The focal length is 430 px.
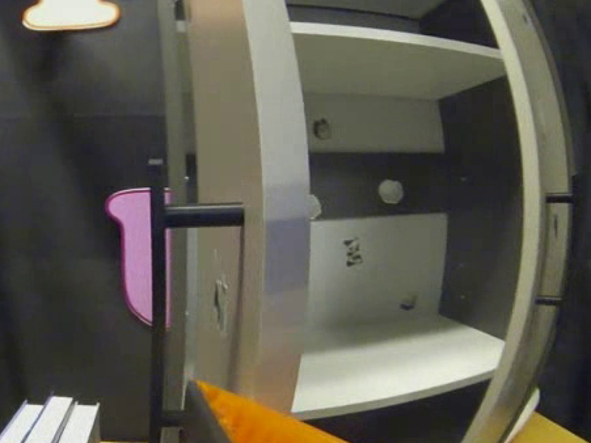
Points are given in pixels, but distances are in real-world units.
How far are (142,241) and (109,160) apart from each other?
0.166 metres

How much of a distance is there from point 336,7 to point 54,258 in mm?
688

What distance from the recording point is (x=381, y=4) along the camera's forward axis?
61.5 cm

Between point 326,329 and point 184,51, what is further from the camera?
point 326,329

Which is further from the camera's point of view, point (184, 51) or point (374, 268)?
point (374, 268)

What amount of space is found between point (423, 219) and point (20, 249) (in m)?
0.697

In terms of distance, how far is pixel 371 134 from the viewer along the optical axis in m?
0.672

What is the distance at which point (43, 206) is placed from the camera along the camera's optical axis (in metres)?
0.605

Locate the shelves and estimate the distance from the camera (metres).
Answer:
(384, 367), 0.537 metres

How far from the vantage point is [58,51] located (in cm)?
58.1

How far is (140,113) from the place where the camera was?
25.17 inches

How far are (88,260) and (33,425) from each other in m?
0.334

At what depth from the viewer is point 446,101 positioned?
713 mm

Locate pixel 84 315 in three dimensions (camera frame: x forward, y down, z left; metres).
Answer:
(0.651, 0.195, 0.357)

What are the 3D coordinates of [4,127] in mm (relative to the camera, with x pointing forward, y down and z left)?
(559, -185, 474)

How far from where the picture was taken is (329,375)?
51.5cm

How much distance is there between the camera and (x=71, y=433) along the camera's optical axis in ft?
1.443
